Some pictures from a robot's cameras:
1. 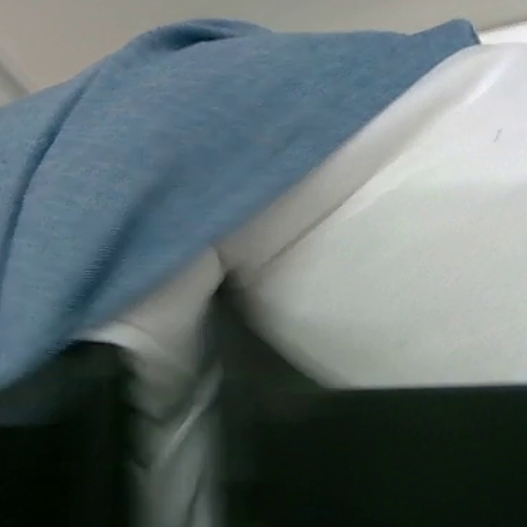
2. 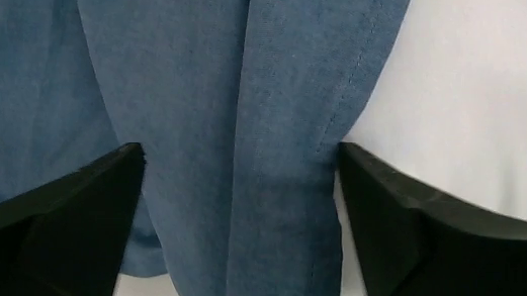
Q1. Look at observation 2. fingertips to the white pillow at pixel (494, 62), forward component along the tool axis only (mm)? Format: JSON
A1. {"estimate_mm": 29}

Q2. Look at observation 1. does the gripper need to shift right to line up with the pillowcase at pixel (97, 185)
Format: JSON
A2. {"estimate": false}

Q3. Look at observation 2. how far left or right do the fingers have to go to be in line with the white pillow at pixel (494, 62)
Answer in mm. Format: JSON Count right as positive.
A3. {"right_mm": 100}

